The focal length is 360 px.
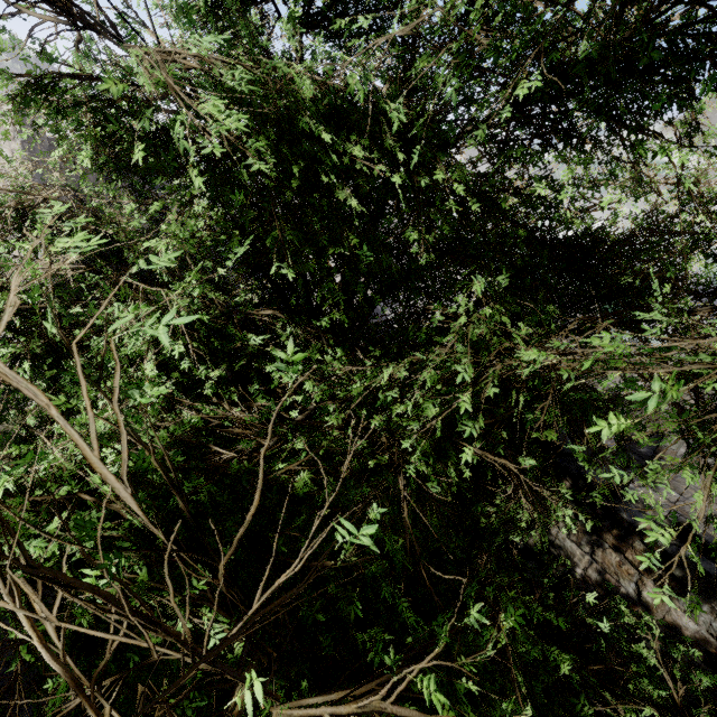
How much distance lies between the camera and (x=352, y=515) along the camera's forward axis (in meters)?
2.56

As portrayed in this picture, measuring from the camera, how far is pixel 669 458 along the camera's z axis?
161 cm

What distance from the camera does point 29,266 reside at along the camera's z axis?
1510 mm

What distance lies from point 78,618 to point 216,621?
57 cm

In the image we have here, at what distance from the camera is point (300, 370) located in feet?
11.1

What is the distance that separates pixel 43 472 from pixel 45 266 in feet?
7.71

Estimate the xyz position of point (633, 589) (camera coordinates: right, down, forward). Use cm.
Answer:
(379, 319, 494)

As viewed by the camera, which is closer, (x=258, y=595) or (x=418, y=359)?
(x=258, y=595)

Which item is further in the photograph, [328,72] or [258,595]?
[328,72]

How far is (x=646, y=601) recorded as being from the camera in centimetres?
479

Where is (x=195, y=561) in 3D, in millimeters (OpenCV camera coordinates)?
(-697, 869, 1532)

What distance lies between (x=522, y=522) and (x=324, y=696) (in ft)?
13.9

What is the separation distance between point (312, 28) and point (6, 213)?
3.67 m

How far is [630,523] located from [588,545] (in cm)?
84

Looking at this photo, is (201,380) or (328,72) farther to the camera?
(201,380)

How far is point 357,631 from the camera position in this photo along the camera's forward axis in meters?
3.52

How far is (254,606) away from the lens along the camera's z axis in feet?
3.97

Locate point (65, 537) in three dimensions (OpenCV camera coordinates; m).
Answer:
(-1.33, 0.81, 1.62)

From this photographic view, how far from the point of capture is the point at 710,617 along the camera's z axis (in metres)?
4.15

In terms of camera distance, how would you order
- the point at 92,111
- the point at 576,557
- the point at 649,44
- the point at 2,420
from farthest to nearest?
the point at 576,557 → the point at 2,420 → the point at 92,111 → the point at 649,44

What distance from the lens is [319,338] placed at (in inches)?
243

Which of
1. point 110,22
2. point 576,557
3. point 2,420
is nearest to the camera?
point 110,22

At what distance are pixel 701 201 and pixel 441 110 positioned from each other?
3853 mm
